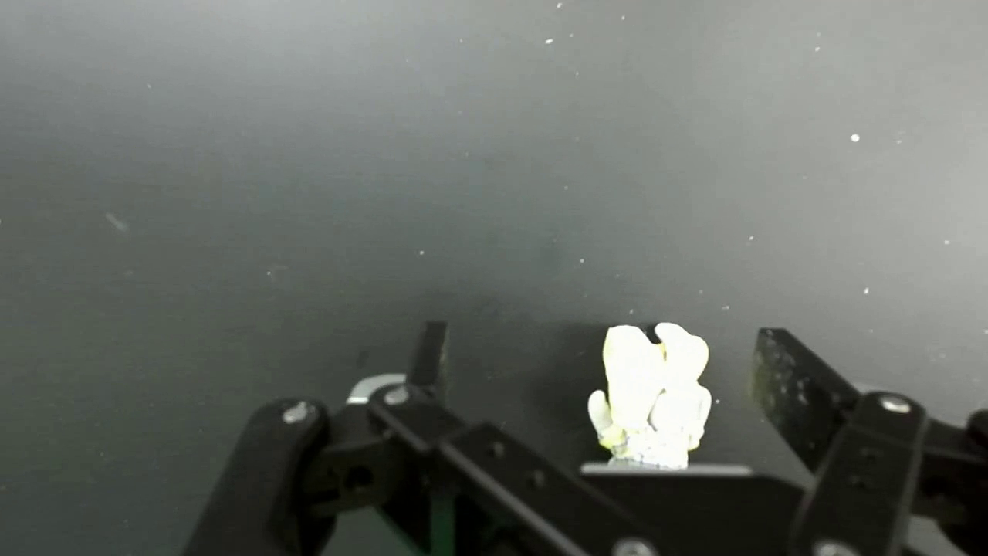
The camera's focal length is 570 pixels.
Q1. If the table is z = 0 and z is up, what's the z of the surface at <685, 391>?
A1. 2.3 centimetres.

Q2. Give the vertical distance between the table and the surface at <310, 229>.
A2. 0.0 centimetres.

